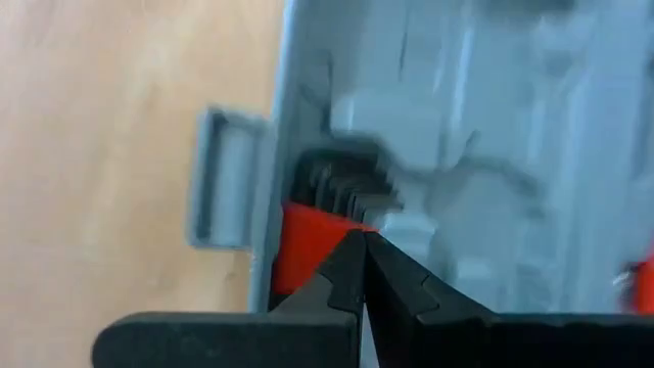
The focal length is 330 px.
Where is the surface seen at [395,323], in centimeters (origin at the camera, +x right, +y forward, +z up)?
(1.3, 6.6, -2.7)

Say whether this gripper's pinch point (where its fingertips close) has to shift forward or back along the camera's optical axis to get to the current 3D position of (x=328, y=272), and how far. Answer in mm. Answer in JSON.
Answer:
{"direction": "back", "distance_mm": 35}

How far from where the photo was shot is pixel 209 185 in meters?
0.118

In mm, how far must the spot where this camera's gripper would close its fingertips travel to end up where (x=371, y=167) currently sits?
34

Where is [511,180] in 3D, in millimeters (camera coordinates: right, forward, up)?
(77, 139, 3)

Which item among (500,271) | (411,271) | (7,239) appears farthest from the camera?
(500,271)

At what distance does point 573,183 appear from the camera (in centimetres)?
13.9

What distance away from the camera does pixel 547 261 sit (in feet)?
0.459

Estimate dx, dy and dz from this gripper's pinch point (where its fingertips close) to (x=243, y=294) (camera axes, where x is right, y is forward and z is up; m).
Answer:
(-0.043, 0.015, -0.022)

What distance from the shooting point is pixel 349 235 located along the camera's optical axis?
0.101 meters

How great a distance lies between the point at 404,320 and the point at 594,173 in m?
0.128

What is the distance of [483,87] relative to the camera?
136mm

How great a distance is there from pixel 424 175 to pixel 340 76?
0.167ft

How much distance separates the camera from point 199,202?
117 millimetres

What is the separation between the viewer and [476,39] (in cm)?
13.5

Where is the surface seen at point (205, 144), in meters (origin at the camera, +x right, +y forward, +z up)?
(-0.044, 0.117, 0.015)

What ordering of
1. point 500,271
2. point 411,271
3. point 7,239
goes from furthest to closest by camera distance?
point 500,271, point 7,239, point 411,271

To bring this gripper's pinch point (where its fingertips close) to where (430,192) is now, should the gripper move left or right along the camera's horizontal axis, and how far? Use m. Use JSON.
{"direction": "right", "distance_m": 0.031}

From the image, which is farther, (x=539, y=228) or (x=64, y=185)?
(x=539, y=228)

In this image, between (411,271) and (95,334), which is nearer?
(411,271)

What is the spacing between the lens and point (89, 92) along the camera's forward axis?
11.2 centimetres

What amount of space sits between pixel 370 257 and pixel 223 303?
0.223 ft

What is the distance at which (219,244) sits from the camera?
0.120m

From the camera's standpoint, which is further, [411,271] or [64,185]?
[64,185]

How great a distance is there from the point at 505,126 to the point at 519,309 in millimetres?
77

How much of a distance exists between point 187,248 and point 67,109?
62 millimetres

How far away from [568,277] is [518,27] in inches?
4.24
